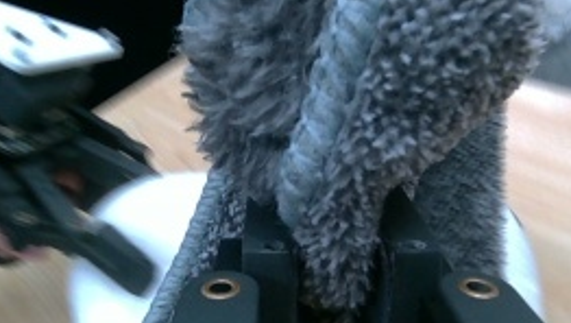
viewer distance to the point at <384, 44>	7.2 cm
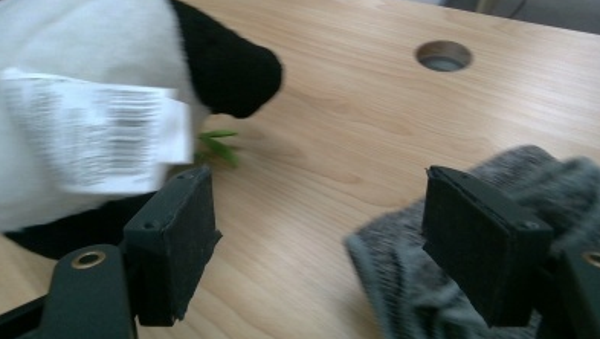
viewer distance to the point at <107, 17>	14.1 cm
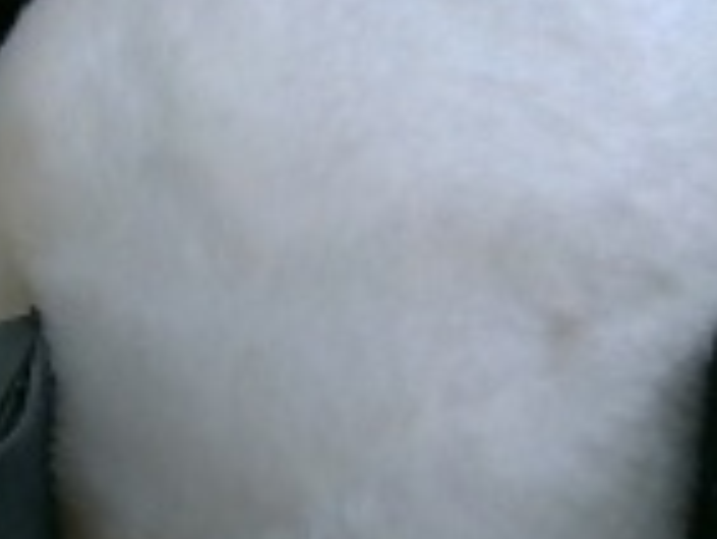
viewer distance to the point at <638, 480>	9.5 cm
